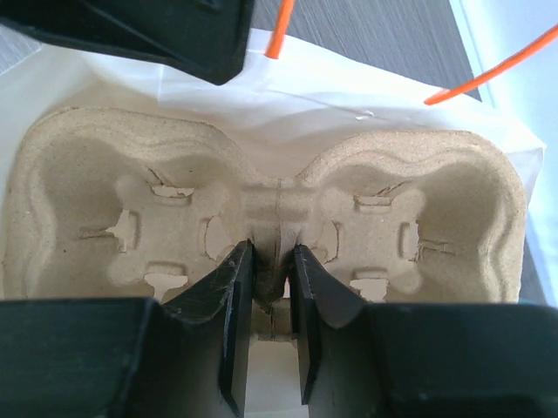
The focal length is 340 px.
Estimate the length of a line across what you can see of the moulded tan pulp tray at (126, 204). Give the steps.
True size ≈ 20.4 cm
Opposite edges: (6, 201), (525, 214)
Size in the image = √((525 − 6)² + (214 − 201)²) = 519 px
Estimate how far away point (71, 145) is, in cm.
13.0
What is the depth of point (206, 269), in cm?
17.0
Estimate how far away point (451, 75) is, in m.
0.471
